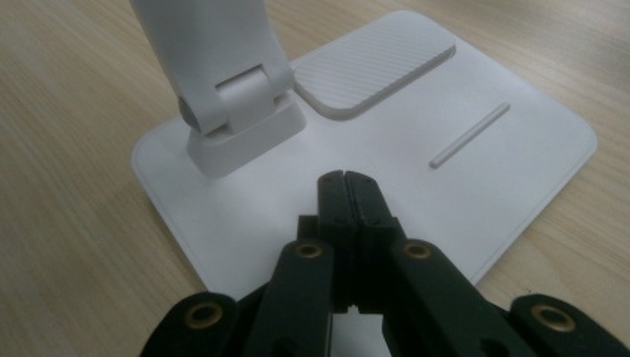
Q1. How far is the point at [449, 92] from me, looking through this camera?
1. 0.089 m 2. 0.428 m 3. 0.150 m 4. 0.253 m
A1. 3.

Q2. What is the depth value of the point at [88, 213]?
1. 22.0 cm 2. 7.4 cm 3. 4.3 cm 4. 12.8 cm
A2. 4.

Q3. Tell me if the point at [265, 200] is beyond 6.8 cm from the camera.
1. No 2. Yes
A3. 2.

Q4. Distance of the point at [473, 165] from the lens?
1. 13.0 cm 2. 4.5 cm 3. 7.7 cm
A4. 1.

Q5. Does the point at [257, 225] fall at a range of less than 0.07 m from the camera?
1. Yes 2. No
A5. 2.

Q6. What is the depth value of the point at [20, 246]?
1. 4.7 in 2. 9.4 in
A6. 1.

